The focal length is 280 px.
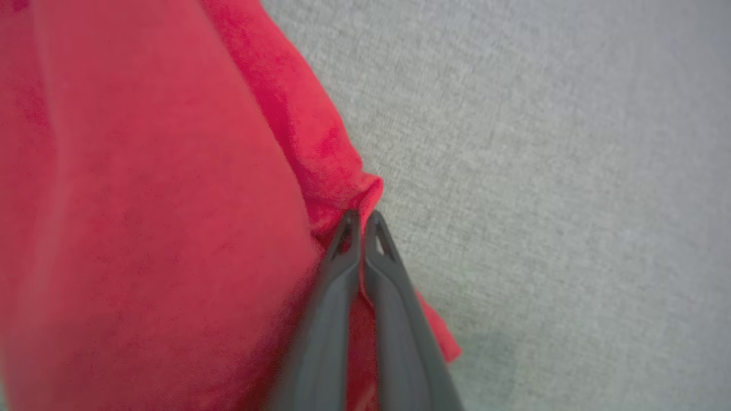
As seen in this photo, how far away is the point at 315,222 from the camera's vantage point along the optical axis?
10.1 cm

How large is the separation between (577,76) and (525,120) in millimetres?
39

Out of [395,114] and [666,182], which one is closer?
[395,114]

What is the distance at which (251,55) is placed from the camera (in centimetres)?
9.8

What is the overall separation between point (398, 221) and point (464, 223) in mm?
27

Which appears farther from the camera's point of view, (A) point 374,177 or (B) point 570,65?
(B) point 570,65

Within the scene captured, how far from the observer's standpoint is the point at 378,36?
111 mm

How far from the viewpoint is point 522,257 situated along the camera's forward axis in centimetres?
11.5

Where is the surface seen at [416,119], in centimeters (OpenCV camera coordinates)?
(2.1, -3.3, 11.1)

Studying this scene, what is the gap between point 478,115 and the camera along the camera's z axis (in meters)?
0.115

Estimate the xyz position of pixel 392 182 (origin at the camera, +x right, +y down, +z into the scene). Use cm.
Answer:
(1.1, -0.7, 10.7)

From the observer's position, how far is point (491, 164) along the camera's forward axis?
0.115 metres

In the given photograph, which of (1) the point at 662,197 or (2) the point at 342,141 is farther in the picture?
(1) the point at 662,197

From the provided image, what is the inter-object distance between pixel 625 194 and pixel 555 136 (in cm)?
4.6

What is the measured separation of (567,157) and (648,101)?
6.4 centimetres

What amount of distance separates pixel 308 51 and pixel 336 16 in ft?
0.063

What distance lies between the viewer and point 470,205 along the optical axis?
0.112 meters

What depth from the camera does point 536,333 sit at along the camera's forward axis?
0.115 meters

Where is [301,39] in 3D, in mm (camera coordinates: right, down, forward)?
(-24, -62, 106)

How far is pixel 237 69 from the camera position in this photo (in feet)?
0.313
